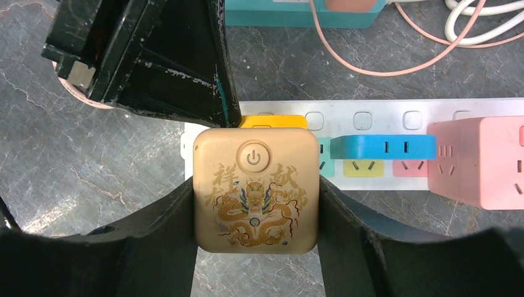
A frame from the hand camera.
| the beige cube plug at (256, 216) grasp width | 55 mm |
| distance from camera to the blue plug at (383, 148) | 171 mm |
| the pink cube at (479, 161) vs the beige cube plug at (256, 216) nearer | the beige cube plug |
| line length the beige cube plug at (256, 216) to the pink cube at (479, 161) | 153 mm |
